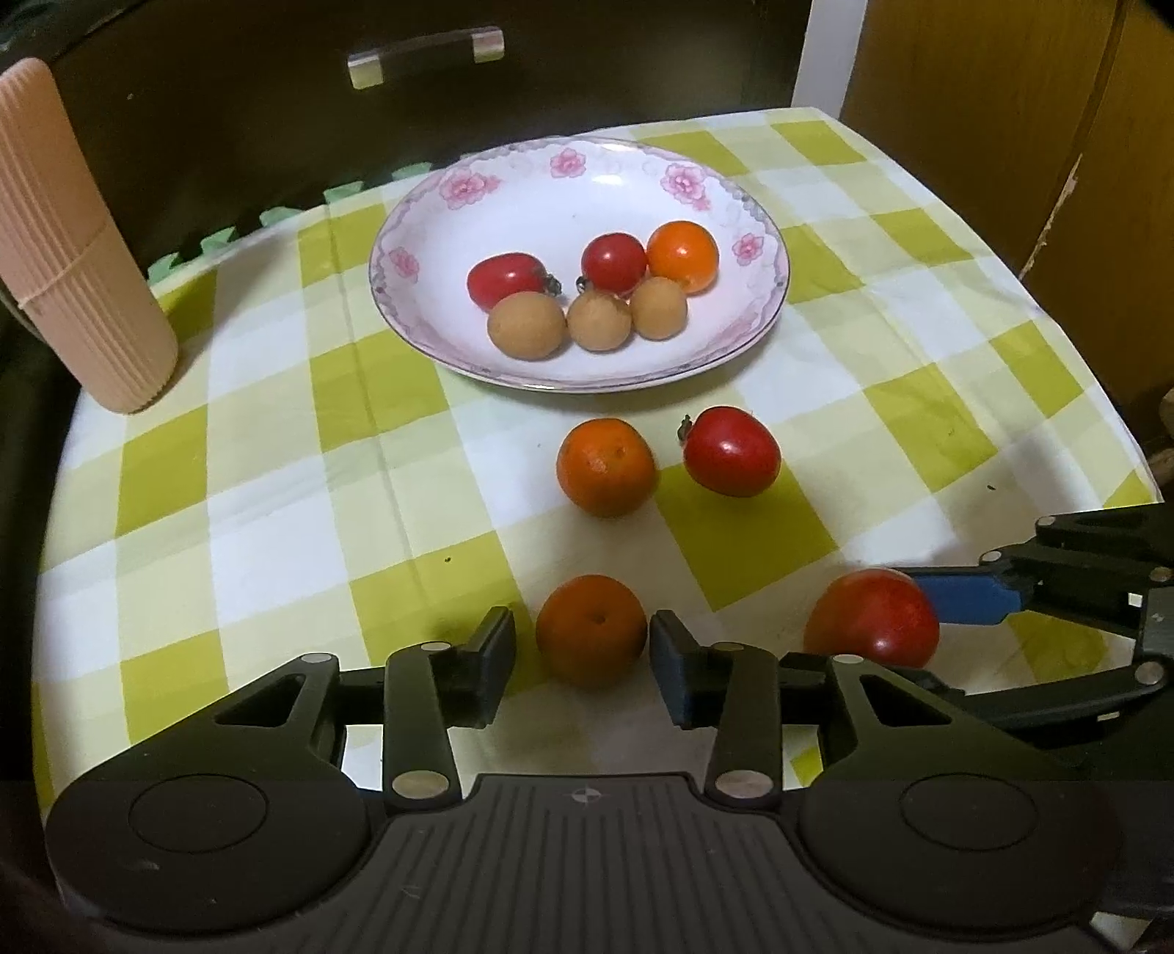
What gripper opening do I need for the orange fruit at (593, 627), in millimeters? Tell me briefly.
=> The estimated width of the orange fruit at (593, 627) is 29mm.
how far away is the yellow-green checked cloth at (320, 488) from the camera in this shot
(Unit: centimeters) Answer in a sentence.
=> In camera coordinates, the yellow-green checked cloth at (320, 488) has a depth of 19.0cm.
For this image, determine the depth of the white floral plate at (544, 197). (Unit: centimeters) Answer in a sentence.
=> The white floral plate at (544, 197) lies at roughly 25.8cm from the camera.
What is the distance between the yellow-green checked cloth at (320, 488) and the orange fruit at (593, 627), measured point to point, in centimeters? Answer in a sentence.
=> A string stretched from the yellow-green checked cloth at (320, 488) to the orange fruit at (593, 627) would measure 11.9cm.
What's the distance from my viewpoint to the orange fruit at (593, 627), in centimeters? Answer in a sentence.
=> In camera coordinates, the orange fruit at (593, 627) has a depth of 14.1cm.
